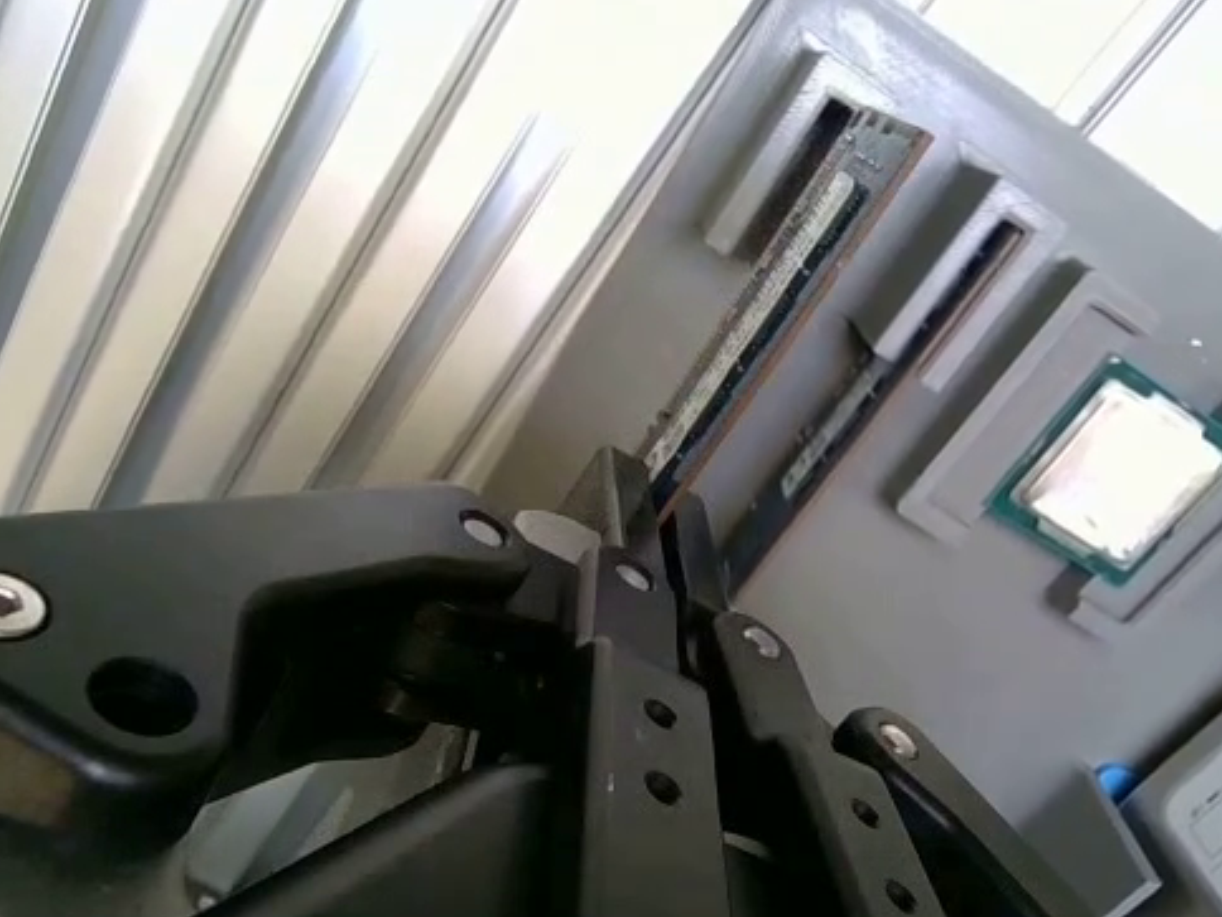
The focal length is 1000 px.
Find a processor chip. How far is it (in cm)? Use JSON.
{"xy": [1127, 461], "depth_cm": 19.4}
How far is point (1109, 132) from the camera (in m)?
0.183
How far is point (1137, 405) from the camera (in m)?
0.189
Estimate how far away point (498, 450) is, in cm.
21.8
